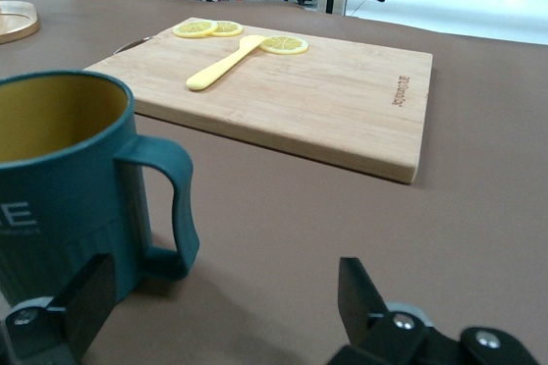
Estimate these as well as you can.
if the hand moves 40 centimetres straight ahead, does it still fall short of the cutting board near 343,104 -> no
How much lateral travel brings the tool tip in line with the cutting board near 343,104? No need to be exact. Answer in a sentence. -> Seen from the wrist camera, the cutting board near 343,104 is offset from the fingertips by 9 centimetres right.
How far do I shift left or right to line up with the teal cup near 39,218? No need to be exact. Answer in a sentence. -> The side offset from the fingertips to the teal cup near 39,218 works out to 7 centimetres left.
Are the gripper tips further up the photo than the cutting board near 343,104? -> No.
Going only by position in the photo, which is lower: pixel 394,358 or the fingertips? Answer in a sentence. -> In the photo, pixel 394,358 appears lower than the fingertips.
